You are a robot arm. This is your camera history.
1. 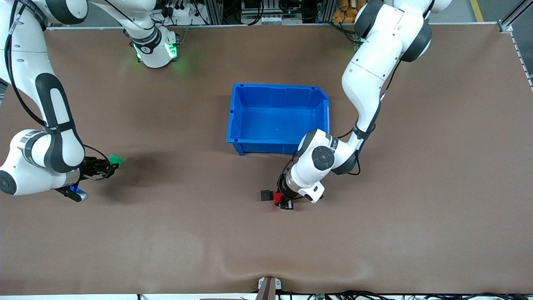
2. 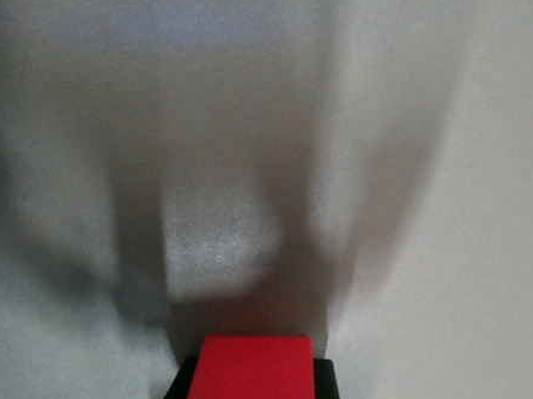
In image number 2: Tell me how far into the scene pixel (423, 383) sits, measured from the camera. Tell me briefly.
It's 17.2 cm away.
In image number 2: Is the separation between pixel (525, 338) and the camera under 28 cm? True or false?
True.
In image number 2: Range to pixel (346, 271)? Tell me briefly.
Looks like 14.6 cm.
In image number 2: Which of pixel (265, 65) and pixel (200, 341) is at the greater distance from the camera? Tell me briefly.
Pixel (200, 341) is further.
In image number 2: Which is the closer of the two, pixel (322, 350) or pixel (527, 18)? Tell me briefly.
Pixel (527, 18), it seems.
